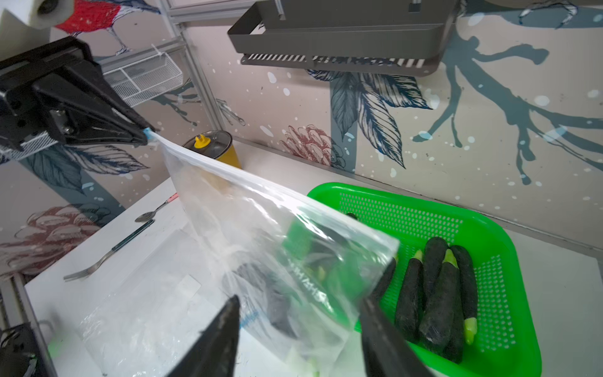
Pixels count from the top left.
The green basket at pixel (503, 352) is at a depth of 289 millimetres.
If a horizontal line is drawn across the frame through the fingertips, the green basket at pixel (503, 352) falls below it.
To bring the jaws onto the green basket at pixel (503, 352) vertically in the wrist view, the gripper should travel 231 millimetres down.
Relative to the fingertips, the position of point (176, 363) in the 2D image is lower.
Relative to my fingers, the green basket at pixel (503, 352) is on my right.
